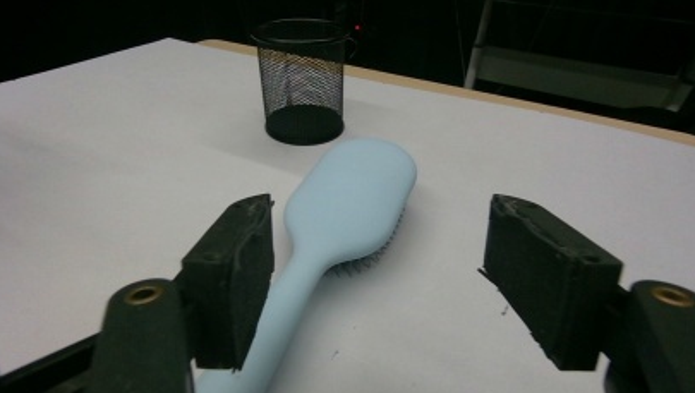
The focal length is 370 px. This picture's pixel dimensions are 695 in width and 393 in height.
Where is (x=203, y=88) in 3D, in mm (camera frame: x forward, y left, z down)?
(472, 182, -137)

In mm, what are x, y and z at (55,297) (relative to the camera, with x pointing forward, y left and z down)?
(216, 170, 59)

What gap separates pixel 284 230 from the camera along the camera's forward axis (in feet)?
0.877

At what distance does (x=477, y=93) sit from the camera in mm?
549

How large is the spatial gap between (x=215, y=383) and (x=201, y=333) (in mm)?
107

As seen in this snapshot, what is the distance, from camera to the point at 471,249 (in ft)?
0.854

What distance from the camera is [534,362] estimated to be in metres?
0.195

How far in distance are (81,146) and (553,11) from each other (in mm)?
1849

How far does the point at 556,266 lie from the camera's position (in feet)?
0.236

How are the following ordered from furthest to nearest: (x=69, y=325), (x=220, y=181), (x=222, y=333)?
1. (x=220, y=181)
2. (x=69, y=325)
3. (x=222, y=333)

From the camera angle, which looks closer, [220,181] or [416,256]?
[416,256]

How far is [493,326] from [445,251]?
0.201 ft

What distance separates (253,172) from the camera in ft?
1.069

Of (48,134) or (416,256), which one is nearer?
(416,256)

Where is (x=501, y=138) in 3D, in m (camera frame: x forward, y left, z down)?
(0.392, -0.163, -0.061)

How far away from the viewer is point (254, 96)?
1.493ft

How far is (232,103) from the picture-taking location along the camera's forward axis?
438 mm

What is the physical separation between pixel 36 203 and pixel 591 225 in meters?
0.424

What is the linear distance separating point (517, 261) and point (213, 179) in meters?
0.277

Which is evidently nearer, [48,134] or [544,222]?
[544,222]

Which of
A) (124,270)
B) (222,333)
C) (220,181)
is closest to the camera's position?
(222,333)

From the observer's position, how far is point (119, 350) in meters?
0.051

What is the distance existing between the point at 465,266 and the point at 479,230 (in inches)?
1.58
